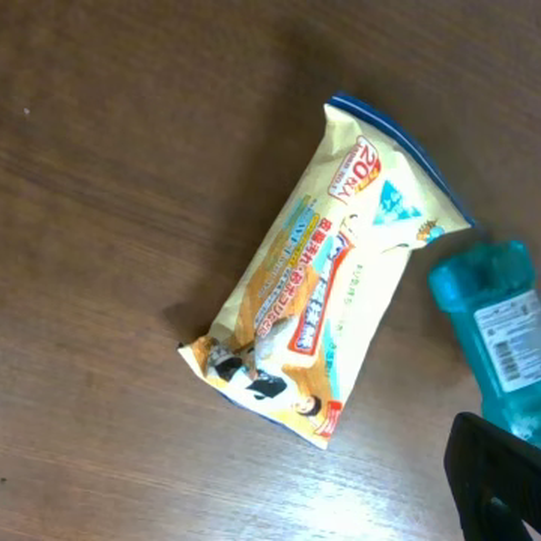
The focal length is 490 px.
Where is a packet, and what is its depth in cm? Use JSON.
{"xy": [278, 353], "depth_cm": 29.5}
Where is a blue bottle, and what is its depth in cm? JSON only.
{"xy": [483, 283], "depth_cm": 33.9}
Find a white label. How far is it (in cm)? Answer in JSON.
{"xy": [513, 320], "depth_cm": 32.8}
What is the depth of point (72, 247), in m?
0.320
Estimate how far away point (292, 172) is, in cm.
33.6
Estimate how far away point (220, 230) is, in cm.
33.4
